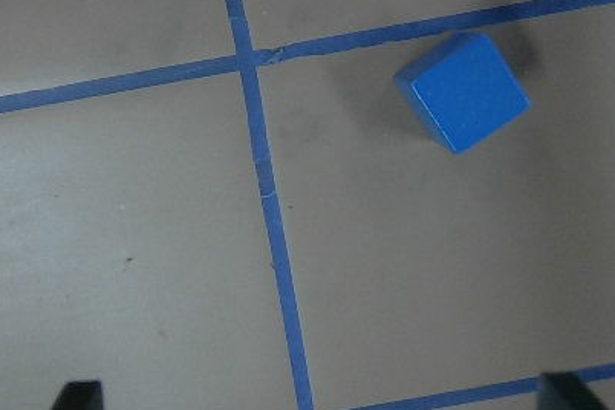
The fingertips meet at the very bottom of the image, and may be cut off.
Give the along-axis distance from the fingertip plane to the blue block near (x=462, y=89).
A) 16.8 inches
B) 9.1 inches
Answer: B) 9.1 inches
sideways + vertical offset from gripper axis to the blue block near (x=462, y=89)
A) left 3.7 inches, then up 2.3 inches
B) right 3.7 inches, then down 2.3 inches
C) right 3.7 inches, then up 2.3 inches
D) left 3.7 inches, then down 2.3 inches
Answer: C) right 3.7 inches, then up 2.3 inches
